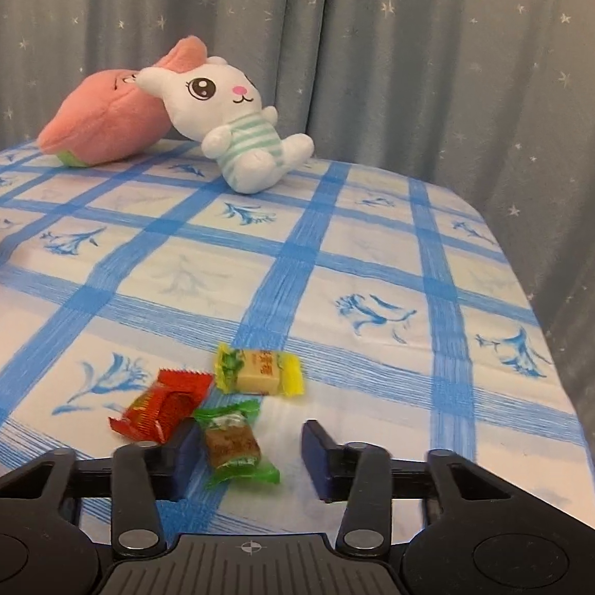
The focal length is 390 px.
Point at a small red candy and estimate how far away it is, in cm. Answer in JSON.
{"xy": [167, 405], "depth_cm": 16.3}
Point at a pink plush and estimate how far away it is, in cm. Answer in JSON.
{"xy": [108, 121], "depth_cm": 38.5}
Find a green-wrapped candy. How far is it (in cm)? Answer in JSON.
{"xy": [234, 444], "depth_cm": 15.3}
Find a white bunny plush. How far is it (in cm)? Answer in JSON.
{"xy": [236, 124], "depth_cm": 34.6}
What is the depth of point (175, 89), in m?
0.32
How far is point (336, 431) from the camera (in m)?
0.18
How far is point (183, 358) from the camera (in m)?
0.21
